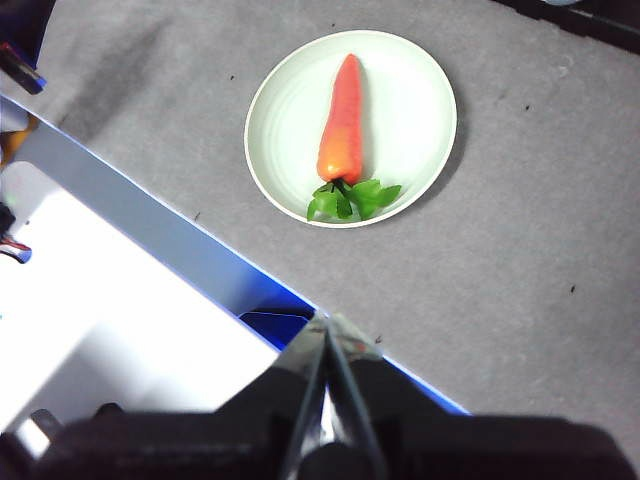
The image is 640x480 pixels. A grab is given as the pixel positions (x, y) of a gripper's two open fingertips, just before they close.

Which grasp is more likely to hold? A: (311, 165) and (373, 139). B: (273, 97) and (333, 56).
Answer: A

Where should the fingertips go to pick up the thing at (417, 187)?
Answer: [[311, 149], [376, 122]]

